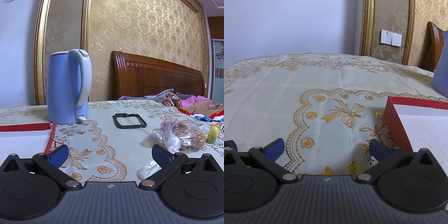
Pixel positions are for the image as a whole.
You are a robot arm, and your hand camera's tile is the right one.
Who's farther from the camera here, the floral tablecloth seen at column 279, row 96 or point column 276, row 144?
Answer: The floral tablecloth seen at column 279, row 96 sits farther back.
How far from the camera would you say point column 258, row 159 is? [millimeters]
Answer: About 71 mm from the camera.
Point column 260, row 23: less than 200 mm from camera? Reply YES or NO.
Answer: NO
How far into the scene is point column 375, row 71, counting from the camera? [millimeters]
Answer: That's 375 mm.
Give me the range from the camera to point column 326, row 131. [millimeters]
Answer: Depth: 173 mm.
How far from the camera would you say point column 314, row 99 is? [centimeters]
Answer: About 23.3 cm.
